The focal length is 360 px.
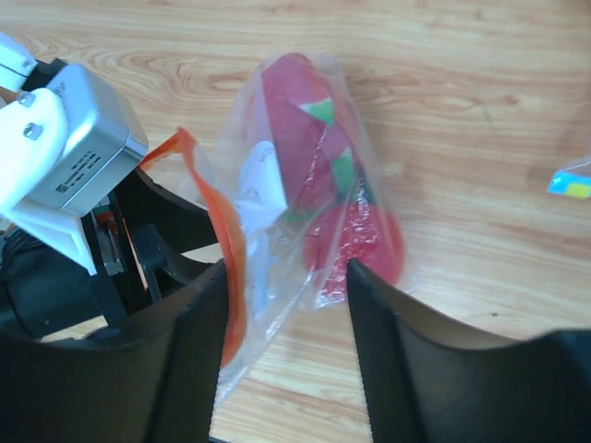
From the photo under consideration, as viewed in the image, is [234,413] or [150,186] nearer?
[150,186]

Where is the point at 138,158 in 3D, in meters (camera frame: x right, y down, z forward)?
(-0.056, -0.023, 0.131)

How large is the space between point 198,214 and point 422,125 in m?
0.216

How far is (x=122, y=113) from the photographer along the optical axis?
0.129 meters

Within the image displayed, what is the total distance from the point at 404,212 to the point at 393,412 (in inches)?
10.23

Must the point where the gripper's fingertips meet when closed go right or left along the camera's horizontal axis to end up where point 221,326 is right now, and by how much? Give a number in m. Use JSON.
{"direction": "left", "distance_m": 0.024}

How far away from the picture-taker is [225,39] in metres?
0.370

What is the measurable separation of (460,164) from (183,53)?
0.303 meters

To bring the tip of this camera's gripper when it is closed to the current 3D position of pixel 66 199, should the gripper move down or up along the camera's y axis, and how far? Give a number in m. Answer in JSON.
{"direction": "up", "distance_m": 0.028}

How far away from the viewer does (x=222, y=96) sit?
1.211 ft

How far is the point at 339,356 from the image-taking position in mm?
335

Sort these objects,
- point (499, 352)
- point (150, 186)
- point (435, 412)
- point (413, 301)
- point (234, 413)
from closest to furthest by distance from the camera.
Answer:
point (499, 352) < point (435, 412) < point (413, 301) < point (150, 186) < point (234, 413)

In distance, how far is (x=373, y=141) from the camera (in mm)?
333

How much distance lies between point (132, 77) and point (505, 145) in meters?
0.385

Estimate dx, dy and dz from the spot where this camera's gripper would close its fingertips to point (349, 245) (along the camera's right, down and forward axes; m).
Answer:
(0.041, -0.002, 0.097)

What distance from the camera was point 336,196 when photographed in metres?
0.243

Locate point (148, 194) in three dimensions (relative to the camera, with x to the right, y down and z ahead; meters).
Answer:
(-0.085, -0.015, 0.211)

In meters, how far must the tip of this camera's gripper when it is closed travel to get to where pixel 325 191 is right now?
0.104

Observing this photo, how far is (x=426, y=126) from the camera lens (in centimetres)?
32.3

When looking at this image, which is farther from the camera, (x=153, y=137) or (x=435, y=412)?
(x=153, y=137)

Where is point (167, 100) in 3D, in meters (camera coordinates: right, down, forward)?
(-0.133, -0.129, 0.383)

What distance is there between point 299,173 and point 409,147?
0.444 ft

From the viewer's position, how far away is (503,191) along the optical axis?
0.307 meters

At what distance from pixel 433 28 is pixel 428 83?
52 millimetres

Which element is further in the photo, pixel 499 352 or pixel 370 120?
pixel 370 120

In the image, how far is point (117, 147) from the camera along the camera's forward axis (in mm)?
124

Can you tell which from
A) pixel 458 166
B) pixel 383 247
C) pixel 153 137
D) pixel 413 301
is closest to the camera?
pixel 413 301
